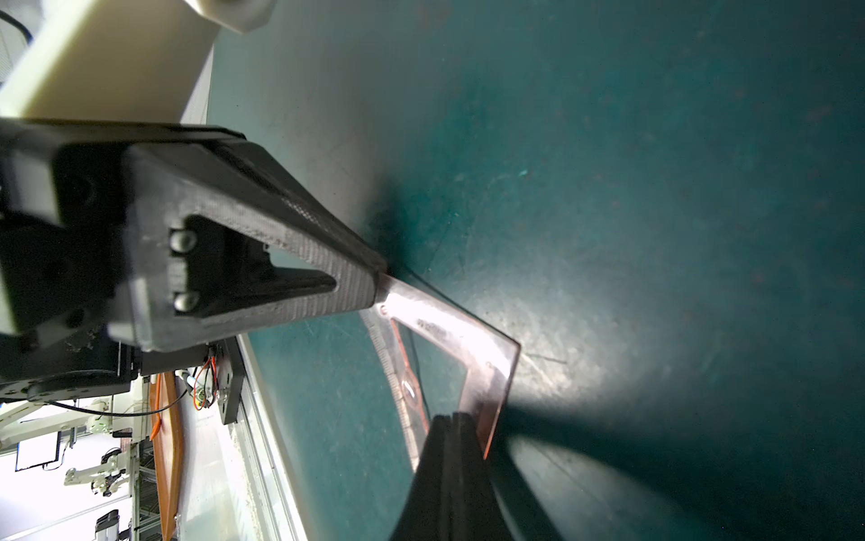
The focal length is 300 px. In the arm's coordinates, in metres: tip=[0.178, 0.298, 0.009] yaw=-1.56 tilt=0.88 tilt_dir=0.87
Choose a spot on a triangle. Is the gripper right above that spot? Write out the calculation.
Triangle: pixel (468, 337)
Going straight down, the gripper lands at: (465, 434)
Gap right in the picture: about 0.002 m
Gap up in the picture: about 0.030 m
Picture right, in the arm's axes = (cos(yaw), sin(yaw)) = (cos(-1.56), sin(-1.56)) = (0.011, -1.000)
Picture up, in the arm's axes = (-sin(yaw), cos(yaw)) = (1.000, 0.011)
Move = gap right * picture right + gap up * picture up = 0.002 * (0.011, -1.000) + 0.030 * (1.000, 0.011) = (0.030, -0.002) m
Goal = tip + move = (0.178, 0.298) + (0.030, -0.002) = (0.208, 0.296) m
Length of the move = sqrt(0.030^2 + (-0.002)^2) = 0.030 m
Lined up (within 0.02 m)? 0.030 >= 0.02, so no
